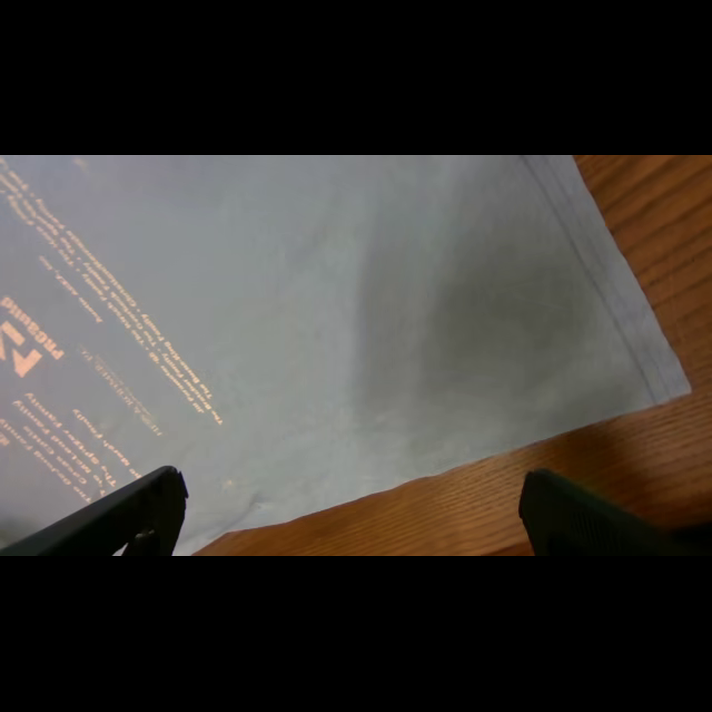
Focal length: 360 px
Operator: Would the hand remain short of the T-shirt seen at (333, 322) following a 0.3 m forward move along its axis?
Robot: no
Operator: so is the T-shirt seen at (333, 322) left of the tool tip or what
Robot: yes
